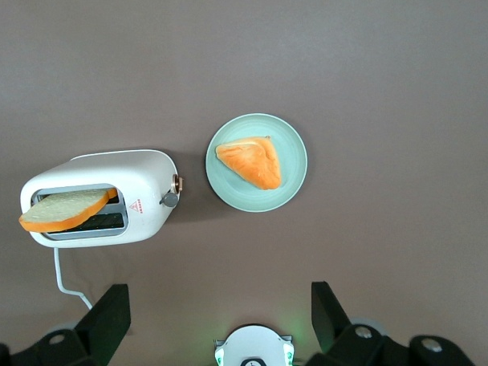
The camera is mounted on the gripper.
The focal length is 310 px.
Is the button @ (170, 197) left or right of the gripper, and by how much, in centimetres? A rough figure will do. left by 11 cm
What's the depth to the button @ (170, 197), in centimetres? A rough figure will do. 50 cm
